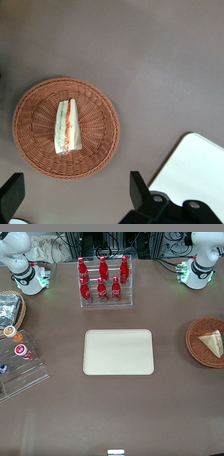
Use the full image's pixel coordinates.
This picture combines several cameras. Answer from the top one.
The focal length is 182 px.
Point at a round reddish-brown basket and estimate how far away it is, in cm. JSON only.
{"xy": [29, 150], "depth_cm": 52.6}
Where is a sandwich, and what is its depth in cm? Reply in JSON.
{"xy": [66, 127], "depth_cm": 45.3}
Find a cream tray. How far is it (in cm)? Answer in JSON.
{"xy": [207, 177], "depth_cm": 58.7}
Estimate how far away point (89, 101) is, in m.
0.517
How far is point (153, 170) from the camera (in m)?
0.584
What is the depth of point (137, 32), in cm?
49.4
